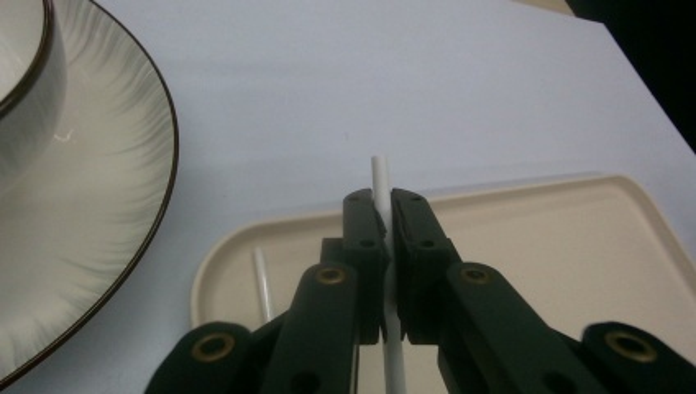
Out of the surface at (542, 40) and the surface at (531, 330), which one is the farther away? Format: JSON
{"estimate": "surface at (542, 40)"}
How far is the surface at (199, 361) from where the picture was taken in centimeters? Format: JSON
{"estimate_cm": 5.4}
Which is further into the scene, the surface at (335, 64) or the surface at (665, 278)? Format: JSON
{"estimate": "surface at (665, 278)"}
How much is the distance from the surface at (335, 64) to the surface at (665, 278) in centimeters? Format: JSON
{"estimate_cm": 31.8}
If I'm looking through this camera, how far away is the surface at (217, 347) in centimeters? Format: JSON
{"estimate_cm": 5.9}
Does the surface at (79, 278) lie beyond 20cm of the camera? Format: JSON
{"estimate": false}
